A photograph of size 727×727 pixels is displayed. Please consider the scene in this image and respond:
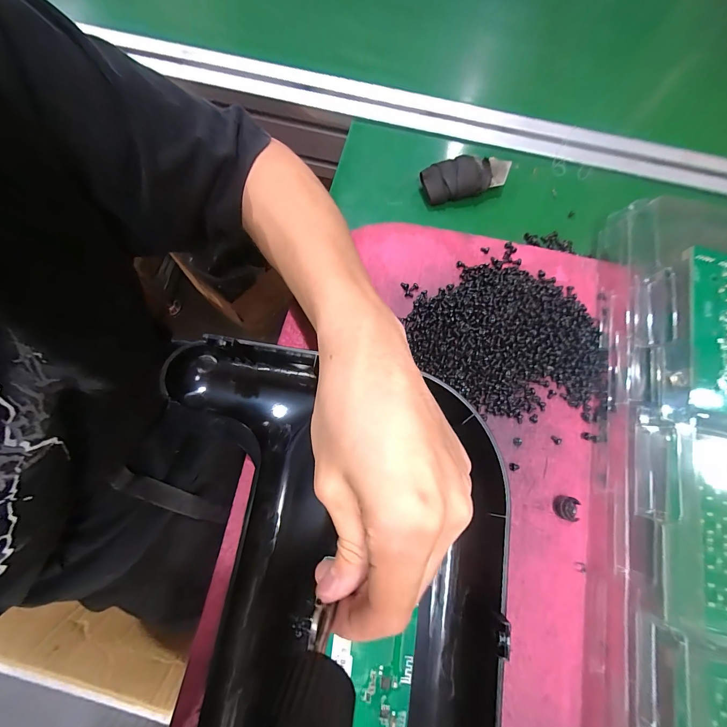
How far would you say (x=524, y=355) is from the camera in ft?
0.756

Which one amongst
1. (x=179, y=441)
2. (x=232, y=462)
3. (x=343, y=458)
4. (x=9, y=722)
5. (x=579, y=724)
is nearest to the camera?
(x=343, y=458)

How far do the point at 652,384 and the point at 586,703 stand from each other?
192mm

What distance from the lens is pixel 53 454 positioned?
0.838ft

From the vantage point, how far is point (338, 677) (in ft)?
0.356

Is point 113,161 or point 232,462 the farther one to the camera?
point 232,462

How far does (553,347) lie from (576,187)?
15.1 cm

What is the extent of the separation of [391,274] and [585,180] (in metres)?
0.190

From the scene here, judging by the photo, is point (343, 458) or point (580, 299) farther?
point (580, 299)

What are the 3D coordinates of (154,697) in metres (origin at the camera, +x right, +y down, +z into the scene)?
(-0.238, 0.380, 0.373)

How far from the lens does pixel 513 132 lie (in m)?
0.298

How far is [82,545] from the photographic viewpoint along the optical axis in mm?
339

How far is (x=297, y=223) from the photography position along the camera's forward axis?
201 millimetres

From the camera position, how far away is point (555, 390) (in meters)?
0.233

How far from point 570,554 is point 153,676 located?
491 mm

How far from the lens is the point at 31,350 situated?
233mm

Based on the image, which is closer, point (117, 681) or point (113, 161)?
point (113, 161)

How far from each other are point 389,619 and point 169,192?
0.274 metres

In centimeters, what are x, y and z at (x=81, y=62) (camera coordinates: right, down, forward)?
(-14.8, -15.9, 17.3)

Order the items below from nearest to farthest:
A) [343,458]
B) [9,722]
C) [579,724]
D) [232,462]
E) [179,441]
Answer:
[343,458] < [579,724] < [179,441] < [232,462] < [9,722]

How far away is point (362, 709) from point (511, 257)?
0.303 m

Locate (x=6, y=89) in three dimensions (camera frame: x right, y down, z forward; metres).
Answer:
(-0.162, -0.124, 0.149)

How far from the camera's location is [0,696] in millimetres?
536
